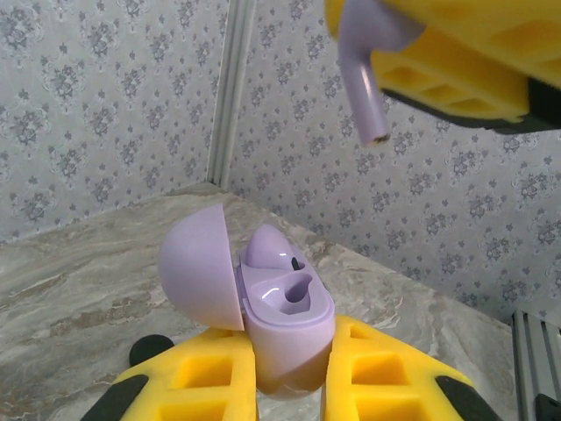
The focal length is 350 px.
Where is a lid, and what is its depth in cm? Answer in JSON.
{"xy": [195, 269], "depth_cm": 6.9}
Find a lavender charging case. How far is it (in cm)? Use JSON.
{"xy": [275, 298], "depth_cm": 8.3}
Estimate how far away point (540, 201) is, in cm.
58.3
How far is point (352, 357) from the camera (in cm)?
6.8
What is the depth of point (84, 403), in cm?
33.1
